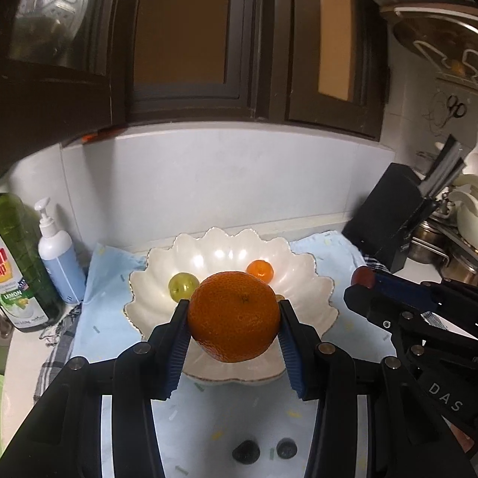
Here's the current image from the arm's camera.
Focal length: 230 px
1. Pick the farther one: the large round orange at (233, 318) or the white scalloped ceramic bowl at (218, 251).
the white scalloped ceramic bowl
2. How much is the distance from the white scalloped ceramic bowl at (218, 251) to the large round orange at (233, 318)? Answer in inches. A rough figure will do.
12 in
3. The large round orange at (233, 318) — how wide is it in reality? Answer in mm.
42 mm
